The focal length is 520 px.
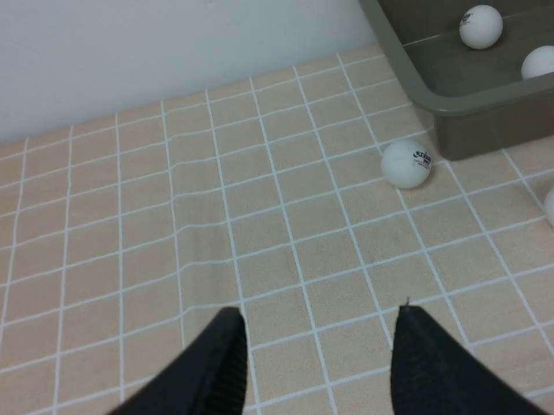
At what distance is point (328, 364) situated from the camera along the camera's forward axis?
0.346 metres

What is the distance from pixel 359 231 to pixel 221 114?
0.659 ft

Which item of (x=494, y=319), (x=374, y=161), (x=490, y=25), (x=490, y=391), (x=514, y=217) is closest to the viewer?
(x=490, y=391)

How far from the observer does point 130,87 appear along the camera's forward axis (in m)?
0.548

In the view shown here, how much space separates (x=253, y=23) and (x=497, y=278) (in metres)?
0.333

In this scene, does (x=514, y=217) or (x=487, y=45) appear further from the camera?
(x=487, y=45)

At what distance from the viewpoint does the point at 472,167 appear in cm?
42.3

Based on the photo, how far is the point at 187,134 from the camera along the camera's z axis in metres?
0.514

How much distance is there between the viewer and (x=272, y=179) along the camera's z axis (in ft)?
1.500

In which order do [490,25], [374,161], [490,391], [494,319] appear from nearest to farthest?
[490,391] < [494,319] < [374,161] < [490,25]

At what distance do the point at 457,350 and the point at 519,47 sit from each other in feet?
1.605

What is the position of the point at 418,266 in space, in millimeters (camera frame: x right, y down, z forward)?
(104, 43, 377)

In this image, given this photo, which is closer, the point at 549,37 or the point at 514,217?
the point at 514,217

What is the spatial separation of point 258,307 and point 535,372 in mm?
189

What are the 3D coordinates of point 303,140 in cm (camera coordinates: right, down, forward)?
(2.4, -6.1, 47.9)

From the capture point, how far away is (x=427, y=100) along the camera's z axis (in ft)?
1.155

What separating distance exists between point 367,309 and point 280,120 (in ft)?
0.713

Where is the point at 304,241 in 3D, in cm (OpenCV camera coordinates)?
(2.2, 2.7, 41.0)

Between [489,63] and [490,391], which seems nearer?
[490,391]

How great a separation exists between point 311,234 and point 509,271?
5.87 inches

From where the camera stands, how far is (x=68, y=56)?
51.1cm

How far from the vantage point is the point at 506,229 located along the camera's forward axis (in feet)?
1.251

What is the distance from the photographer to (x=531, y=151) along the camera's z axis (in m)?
0.421
